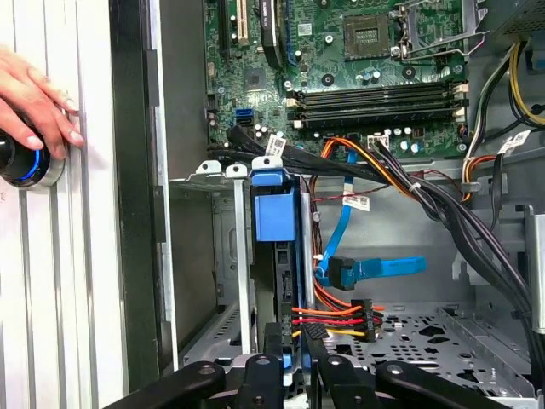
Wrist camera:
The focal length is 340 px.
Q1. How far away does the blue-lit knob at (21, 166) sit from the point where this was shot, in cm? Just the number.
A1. 33.8

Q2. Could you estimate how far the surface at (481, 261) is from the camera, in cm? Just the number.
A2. 20.9

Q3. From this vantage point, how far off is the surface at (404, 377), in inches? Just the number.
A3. 4.0

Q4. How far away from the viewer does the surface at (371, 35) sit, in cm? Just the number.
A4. 31.8

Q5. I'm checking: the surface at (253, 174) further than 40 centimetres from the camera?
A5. no

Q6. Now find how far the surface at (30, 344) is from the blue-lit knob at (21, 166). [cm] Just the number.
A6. 21.2

